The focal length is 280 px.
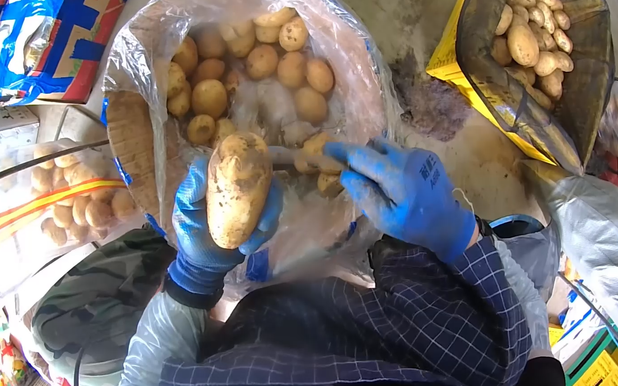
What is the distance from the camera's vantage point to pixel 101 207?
486 mm

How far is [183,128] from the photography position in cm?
53.0

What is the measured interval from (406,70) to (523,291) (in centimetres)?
48.5

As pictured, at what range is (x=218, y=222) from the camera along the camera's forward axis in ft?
0.737

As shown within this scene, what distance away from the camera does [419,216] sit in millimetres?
231

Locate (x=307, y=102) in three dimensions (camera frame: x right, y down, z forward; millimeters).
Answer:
(-3, -183, 536)

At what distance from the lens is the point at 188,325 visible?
0.263 meters

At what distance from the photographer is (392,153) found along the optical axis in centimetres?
23.9

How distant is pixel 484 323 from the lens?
176 mm

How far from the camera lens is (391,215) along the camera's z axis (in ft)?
0.778

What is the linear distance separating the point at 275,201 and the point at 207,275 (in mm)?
108

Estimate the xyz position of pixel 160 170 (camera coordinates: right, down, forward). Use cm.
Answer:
(-24.5, -4.2, 40.9)

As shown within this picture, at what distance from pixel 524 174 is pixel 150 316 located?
880 mm

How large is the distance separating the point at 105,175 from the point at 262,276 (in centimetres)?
43.3

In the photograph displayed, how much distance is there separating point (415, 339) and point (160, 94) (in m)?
0.490

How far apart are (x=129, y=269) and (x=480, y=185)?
0.792 m

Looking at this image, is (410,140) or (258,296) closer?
(258,296)

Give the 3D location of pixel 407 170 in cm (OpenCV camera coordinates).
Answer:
(8.3, -2.0, 22.3)

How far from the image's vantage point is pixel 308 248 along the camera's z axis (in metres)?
0.376
